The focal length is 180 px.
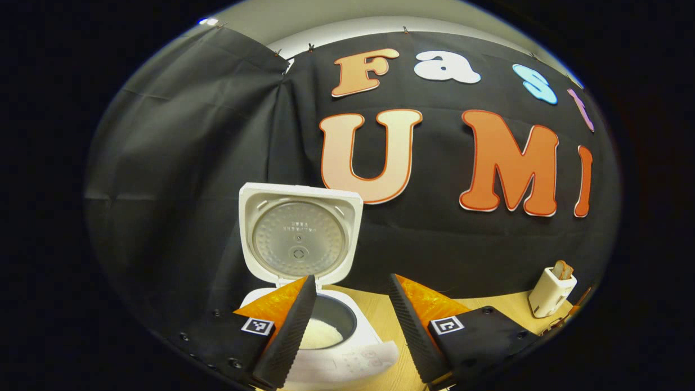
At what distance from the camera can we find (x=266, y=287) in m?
0.608

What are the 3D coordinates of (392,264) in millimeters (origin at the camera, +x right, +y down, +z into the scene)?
(134, 234, 489)

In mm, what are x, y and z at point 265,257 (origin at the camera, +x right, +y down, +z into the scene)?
(-174, 149, 334)

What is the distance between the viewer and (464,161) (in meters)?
0.367

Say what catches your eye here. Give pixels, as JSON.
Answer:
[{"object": "rice cooker", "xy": [323, 337]}, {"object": "white toaster", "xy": [551, 291]}]

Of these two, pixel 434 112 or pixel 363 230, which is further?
pixel 363 230

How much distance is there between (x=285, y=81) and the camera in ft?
2.414

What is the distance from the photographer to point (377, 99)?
47.7 centimetres

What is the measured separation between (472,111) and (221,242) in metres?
0.907

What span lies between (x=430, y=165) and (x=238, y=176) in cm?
64.3

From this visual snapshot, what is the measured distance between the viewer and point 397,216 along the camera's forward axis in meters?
0.461

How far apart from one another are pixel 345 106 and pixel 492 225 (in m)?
0.606

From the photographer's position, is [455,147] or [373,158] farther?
[373,158]

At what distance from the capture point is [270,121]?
27.98 inches

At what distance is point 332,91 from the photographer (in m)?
0.577

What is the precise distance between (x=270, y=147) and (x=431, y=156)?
0.617 meters

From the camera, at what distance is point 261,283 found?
23.62 inches
